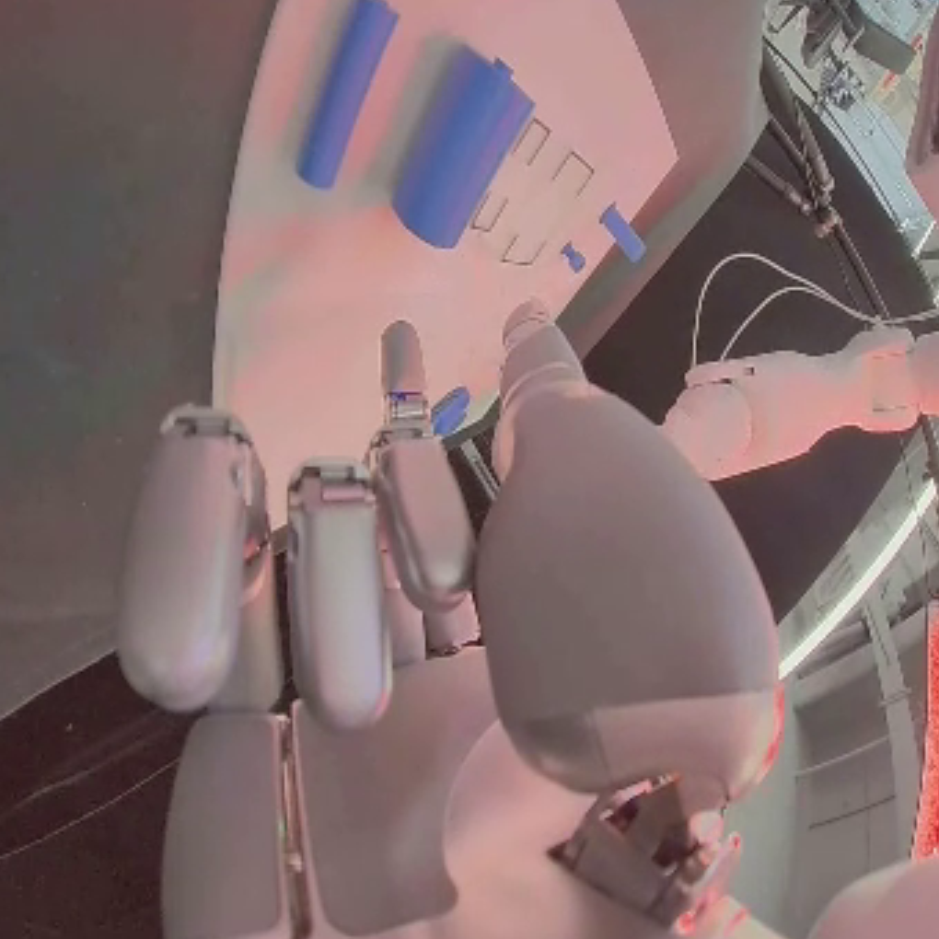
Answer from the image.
How far does the cylinder lie from the point of view of this shot in cm? No need to be exact.
=> roughly 12 cm
From end to end, how long is the cylinder in cm? No need to be exact.
=> roughly 6 cm
